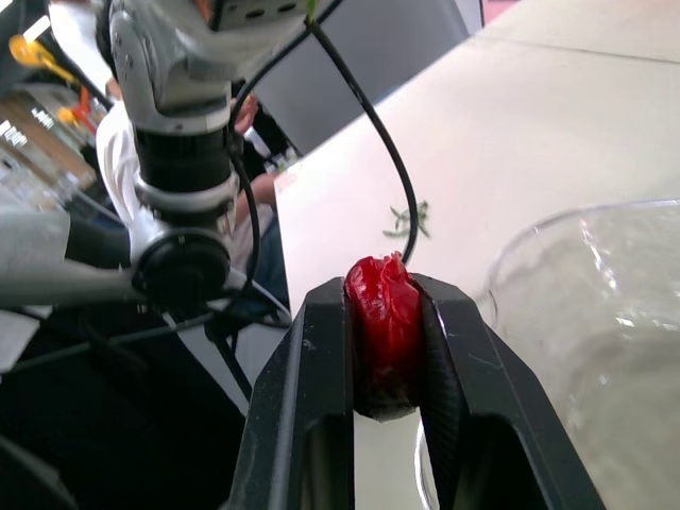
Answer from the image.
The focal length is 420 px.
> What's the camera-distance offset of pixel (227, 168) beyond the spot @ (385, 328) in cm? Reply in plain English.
By about 19.5 centimetres.
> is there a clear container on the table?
yes, on the right side
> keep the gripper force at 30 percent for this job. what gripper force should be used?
the gripper force should be 30 percent.
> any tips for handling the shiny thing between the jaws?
grip it gently so it doesn't squash
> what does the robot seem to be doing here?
it seems to be picking up small food items and moving them around near a clear bowl.
